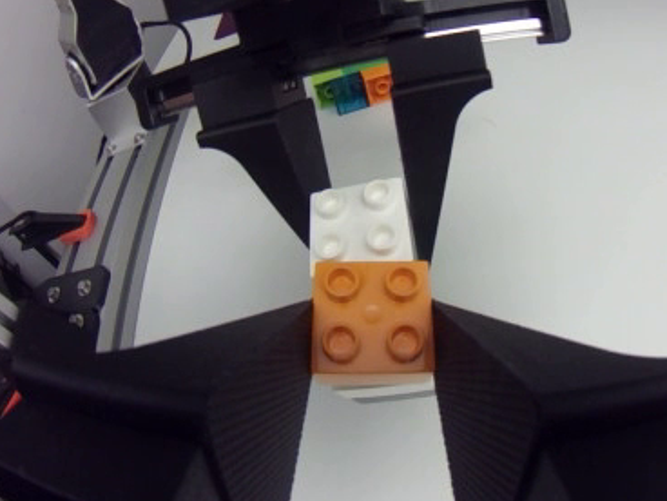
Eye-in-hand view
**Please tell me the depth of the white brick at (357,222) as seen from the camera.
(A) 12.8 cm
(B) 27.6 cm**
A

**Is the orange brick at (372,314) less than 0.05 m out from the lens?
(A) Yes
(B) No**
B

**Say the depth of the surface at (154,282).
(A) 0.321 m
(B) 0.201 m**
A

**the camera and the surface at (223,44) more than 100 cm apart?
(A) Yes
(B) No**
B

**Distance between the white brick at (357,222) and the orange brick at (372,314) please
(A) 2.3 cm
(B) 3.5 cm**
B

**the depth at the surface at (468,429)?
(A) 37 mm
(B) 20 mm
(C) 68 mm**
C

